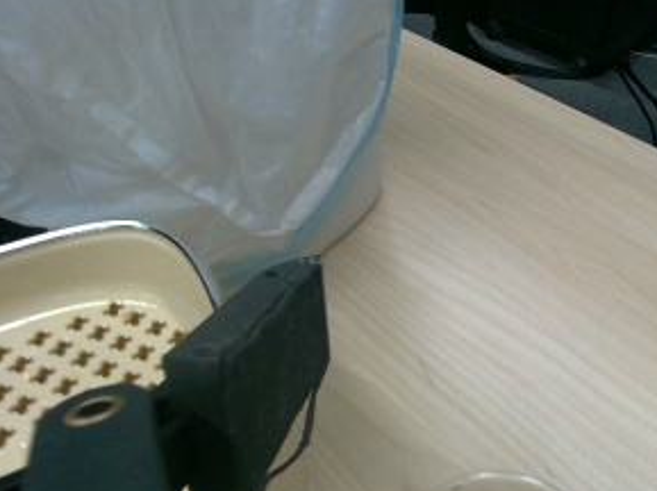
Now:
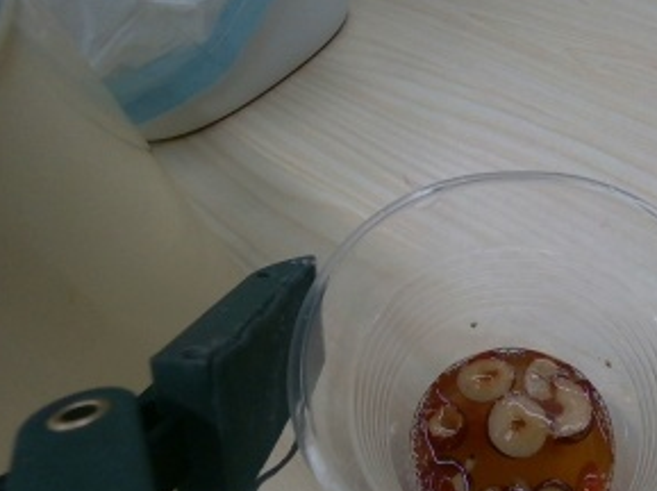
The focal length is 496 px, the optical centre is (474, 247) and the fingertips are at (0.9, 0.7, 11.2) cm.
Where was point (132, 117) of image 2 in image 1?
[218, 287]
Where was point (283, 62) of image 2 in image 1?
[331, 237]
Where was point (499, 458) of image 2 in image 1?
out of view
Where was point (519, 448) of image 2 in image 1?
out of view
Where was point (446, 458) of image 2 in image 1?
out of view
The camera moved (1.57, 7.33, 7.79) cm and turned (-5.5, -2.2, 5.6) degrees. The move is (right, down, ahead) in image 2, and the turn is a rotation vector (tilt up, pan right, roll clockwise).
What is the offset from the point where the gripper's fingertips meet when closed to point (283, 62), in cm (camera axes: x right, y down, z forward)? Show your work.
Match in image 1: (331, 237)
Lens distortion: small
Corrected for the turn = (331, 237) rotated by (5.5, 2.2, -5.6) degrees = (348, 203)
Parallax in y = 203 - 62 = 141 px
Pixels from centre = 203 - 247 = -44 px
Depth = (focal length * move down - pixels from centre * move ahead) / parallax = (496 * 7.33 - (-44) * 7.79) / 141 = (3635.68 - (-342.76)) / 141 = 3978.44 / 141 = 28.2 cm
Right of the camera ≈ -11.0 cm
Down from the camera ≈ -10.6 cm
Offset = (right, down, depth) - fingertips = (-11.0, -10.6, 28.2) - (0.9, 0.7, 11.2) = (-11.9, -11.3, 17.0) cm
Would the fingertips close on that exact spot? no
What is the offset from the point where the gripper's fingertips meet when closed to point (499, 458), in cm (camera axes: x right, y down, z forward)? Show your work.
Match in image 1: out of view, so can't triangulate
Depth by eye ≈ 12.7 cm
Right of the camera = (x - centre x) * depth / focal length = (499 - 474) * 12.7 / 496 = 0.6 cm
Down from the camera = (y - centre y) * depth / focal length = (458 - 247) * 12.7 / 496 = 5.4 cm
Offset = (right, down, depth) - fingertips = (0.6, 5.4, 12.7) - (0.9, 0.7, 11.2) = (-0.3, 4.7, 1.5) cm
Would the fingertips close on that exact spot? no
